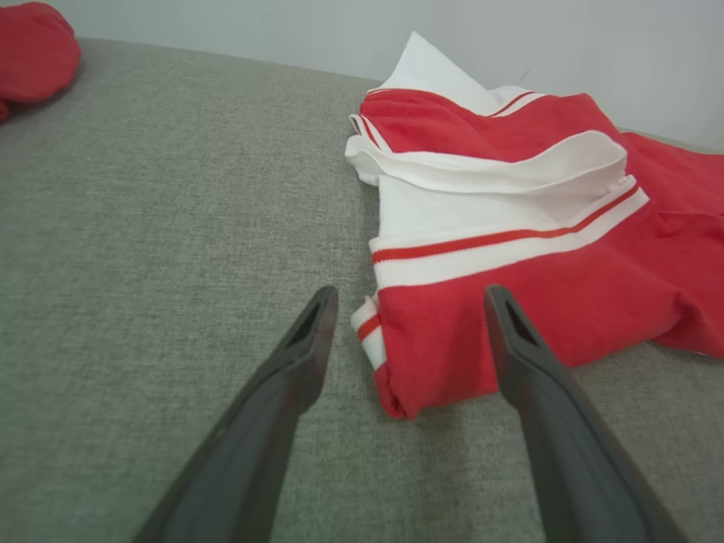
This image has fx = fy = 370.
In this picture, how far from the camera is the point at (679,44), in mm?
471
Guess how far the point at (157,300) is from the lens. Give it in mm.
128
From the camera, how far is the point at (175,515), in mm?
54
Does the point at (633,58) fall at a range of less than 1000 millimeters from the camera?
yes
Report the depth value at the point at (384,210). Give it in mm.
154
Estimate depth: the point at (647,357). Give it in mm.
135
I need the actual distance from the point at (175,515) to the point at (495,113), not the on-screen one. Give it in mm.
292
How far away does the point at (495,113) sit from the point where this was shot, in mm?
267
